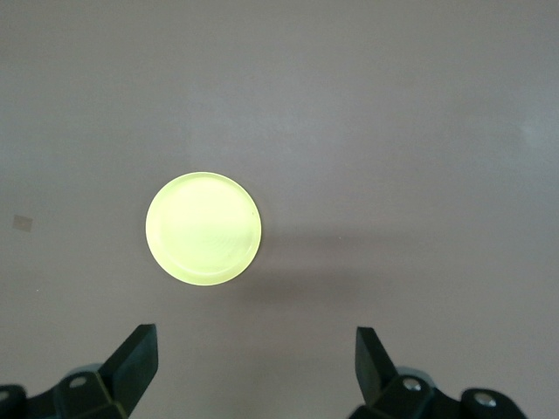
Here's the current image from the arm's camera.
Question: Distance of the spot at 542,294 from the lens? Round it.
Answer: 58 cm

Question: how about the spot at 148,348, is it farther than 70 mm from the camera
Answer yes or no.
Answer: yes

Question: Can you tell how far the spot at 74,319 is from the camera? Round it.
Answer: 57 cm

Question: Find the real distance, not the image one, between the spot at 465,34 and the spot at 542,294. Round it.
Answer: 46 cm

